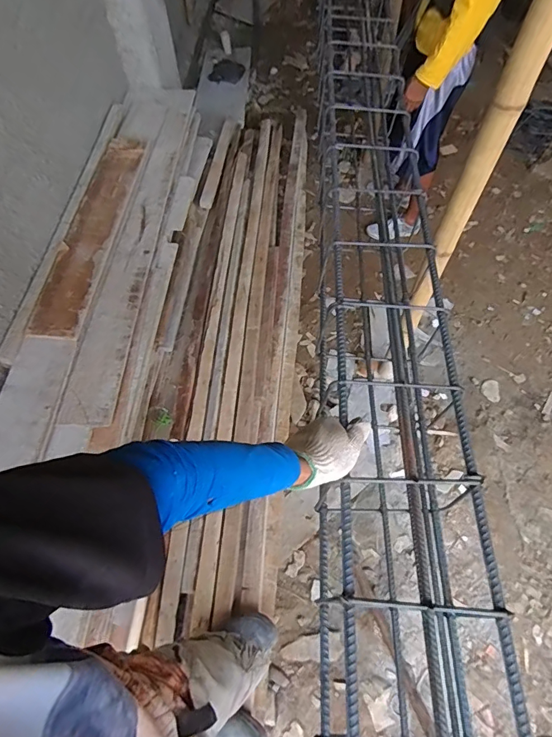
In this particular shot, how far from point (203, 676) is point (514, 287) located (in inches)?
82.35

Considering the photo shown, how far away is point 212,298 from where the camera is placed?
6.275 feet

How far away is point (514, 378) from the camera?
1825 millimetres

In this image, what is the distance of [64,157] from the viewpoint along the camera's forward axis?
1618mm

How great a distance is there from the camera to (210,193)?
7.181ft

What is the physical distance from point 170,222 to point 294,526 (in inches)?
50.92

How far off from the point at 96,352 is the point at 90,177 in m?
0.84

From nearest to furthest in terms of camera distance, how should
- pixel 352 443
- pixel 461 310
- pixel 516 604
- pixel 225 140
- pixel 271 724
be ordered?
pixel 352 443
pixel 271 724
pixel 516 604
pixel 461 310
pixel 225 140

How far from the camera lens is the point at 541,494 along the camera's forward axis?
5.135ft

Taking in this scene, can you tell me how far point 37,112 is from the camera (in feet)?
4.78

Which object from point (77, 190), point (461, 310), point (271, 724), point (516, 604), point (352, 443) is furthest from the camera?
point (461, 310)

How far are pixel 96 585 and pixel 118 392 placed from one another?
1176 mm

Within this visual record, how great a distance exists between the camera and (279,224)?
219.6 centimetres

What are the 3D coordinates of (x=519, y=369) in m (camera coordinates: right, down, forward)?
(1.033, 0.004, 1.850)

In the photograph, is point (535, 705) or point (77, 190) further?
point (77, 190)

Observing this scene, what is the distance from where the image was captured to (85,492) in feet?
0.92

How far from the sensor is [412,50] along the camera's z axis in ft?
5.30

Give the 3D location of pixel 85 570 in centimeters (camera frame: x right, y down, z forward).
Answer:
(-11.5, 12.1, 26.3)

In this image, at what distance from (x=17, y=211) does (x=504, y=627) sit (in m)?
1.64

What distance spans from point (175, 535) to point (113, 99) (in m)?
1.91

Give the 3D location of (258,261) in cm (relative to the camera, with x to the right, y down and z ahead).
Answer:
(-8.1, -49.1, 200.1)

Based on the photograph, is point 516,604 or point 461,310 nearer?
point 516,604
